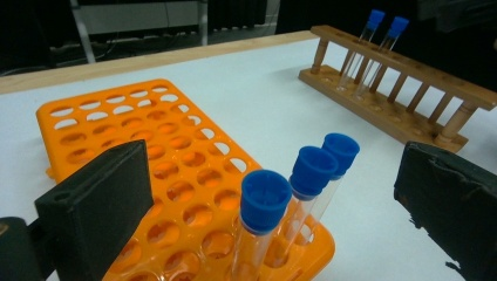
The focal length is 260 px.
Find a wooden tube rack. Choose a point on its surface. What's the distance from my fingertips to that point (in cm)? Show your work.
Where the fingertips would meet: pixel (270, 157), depth ~ 11.4 cm
Wooden tube rack: pixel (409, 125), depth ~ 33.0 cm
Forward = object depth - fingertip depth = 33.0 - 11.4 = 21.6 cm
Right of the fingertips ~ 20.0 cm
Down from the fingertips ~ -2.7 cm
Distance = sqrt(forward**2 + right**2 + down**2) = sqrt(21.6**2 + 20.0**2 + (-2.7)**2) = 29.6 cm
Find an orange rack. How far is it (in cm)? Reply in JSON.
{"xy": [178, 248], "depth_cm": 14.0}
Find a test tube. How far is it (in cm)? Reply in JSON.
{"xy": [266, 193], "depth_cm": 8.4}
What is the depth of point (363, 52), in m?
0.329
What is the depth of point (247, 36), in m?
2.421
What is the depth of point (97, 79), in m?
0.362
